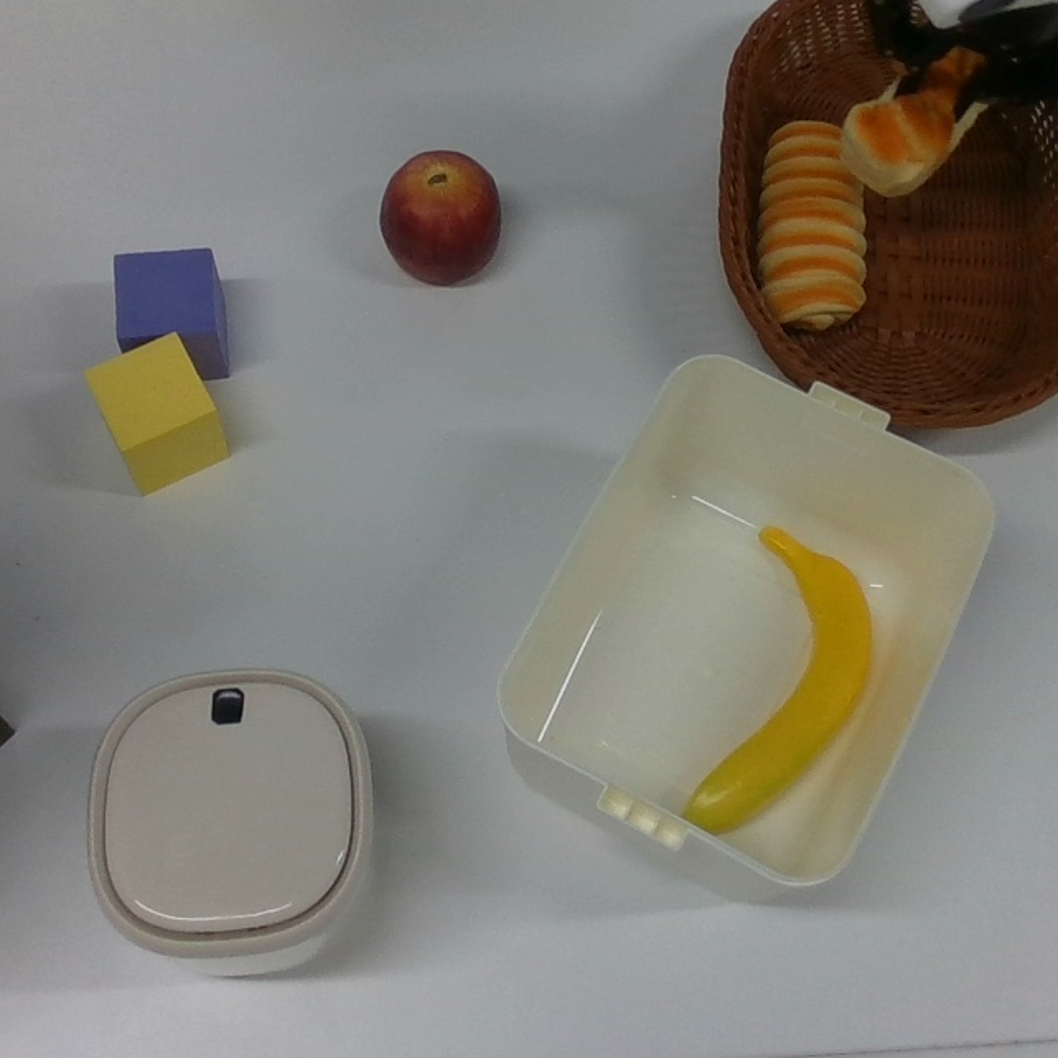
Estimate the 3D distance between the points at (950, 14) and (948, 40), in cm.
13.2
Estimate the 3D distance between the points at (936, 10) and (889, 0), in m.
0.126
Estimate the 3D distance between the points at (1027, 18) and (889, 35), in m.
0.109
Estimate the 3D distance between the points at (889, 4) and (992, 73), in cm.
7.2
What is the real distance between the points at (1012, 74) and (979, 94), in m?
0.021
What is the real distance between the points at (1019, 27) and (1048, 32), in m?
0.019
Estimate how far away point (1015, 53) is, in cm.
81.1
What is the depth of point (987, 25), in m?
0.758
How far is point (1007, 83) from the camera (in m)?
0.849
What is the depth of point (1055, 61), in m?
0.813
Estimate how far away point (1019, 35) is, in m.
0.757
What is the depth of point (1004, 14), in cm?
74.4
